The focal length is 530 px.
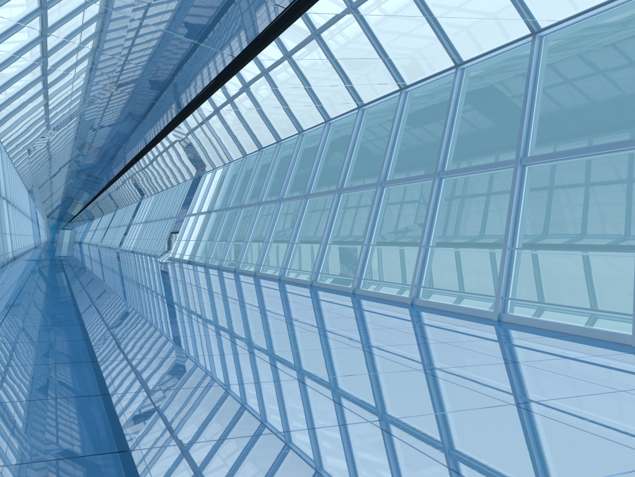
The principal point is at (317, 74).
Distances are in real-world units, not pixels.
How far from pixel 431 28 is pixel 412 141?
38412 mm

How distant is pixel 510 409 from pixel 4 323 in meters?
5.07

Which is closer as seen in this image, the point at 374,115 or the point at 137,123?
the point at 137,123

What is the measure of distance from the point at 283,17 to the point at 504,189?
47168 mm

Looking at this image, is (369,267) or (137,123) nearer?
(137,123)

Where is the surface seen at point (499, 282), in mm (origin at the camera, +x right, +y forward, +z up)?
(2541, 7331, -2895)

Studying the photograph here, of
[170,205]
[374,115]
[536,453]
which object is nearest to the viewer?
[536,453]

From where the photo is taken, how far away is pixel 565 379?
12.7 ft

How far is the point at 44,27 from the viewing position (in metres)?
8.53

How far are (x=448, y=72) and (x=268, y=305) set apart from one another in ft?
19.3

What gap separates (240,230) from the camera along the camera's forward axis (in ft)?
114

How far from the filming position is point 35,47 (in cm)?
953

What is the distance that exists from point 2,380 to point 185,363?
1213mm

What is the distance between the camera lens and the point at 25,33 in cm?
895

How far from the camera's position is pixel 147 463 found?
7.15ft

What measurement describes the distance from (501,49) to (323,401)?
779 centimetres

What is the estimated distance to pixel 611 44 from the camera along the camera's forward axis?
5690 centimetres

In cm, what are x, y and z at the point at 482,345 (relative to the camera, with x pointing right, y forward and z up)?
(163, 521, -268)

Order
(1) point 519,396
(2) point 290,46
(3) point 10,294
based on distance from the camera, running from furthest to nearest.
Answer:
(3) point 10,294 > (2) point 290,46 > (1) point 519,396

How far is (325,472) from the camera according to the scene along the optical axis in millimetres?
2143

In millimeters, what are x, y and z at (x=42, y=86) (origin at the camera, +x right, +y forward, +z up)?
(-6249, 11929, -272)

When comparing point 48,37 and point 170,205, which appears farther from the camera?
point 170,205

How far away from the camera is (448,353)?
474 centimetres
